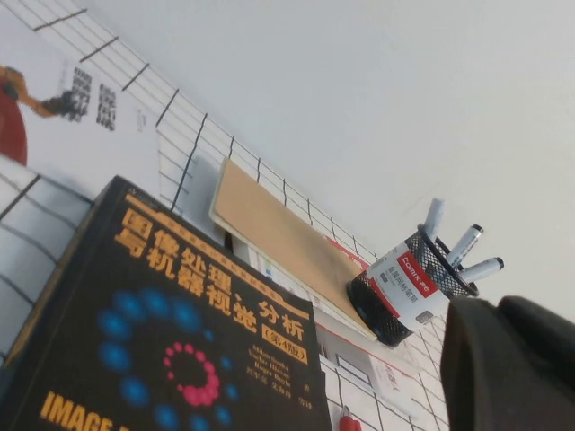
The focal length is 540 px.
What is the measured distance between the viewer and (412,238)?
1.783ft

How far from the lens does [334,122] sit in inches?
28.78

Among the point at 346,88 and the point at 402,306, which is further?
the point at 346,88

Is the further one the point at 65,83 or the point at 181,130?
the point at 181,130

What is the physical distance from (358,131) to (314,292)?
0.306 meters

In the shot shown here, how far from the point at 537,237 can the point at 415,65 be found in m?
0.336

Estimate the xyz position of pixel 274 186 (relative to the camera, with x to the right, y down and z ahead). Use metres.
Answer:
(-0.011, -0.048, 0.719)

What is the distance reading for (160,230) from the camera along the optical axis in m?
0.370

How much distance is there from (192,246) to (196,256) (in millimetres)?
10

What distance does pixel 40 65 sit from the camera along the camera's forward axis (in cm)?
47.4

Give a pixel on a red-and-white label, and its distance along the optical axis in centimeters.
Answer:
(409, 286), 52.1 centimeters

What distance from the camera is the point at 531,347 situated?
0.090m

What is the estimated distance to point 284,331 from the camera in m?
0.390

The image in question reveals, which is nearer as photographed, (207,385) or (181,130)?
(207,385)

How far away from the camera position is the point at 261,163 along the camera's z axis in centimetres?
75.0

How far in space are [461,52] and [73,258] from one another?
1.846 ft

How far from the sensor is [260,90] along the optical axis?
2.331 feet

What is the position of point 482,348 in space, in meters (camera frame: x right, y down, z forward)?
(0.032, 0.021, 0.089)
